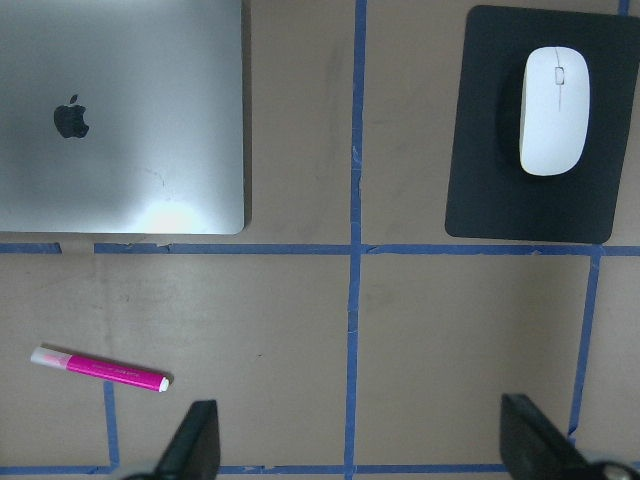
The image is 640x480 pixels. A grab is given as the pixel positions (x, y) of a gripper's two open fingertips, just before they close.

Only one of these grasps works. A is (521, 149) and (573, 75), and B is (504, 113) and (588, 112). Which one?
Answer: B

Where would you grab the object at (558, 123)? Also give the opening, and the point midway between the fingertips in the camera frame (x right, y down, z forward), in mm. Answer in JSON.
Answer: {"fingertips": [[502, 87], [592, 111]], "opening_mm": 88, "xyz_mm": [202, -125, 420]}

